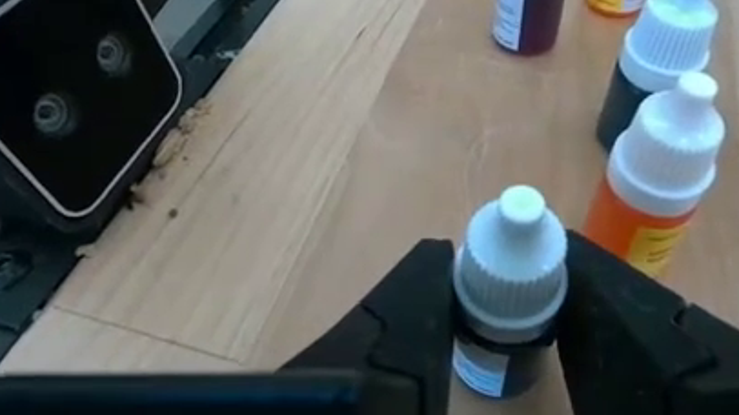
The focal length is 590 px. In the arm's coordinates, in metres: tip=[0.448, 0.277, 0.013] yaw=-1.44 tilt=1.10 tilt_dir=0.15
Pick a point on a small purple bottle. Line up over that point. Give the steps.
Small purple bottle: at (510, 284)
Where the gripper would land: (498, 292)
Offset right in the image ≈ -0.001 m
Offset up in the image ≈ -0.019 m
Image right, in the arm's axes = (cos(yaw), sin(yaw)) = (cos(-1.44), sin(-1.44)) = (0.130, -0.991)
Image up, in the arm's axes = (-sin(yaw), cos(yaw)) = (0.991, 0.130)
Move = offset right × image right + offset up × image up = -0.001 × (0.130, -0.991) + (-0.019) × (0.991, 0.130) = (-0.019, -0.001) m
Goal = tip + move = (0.448, 0.277) + (-0.019, -0.001) = (0.429, 0.276) m
Length of the move = √((-0.019)² + (-0.001)²) = 0.019 m
Lined up before the move (within 0.02 m)? 0.019 < 0.02, so yes
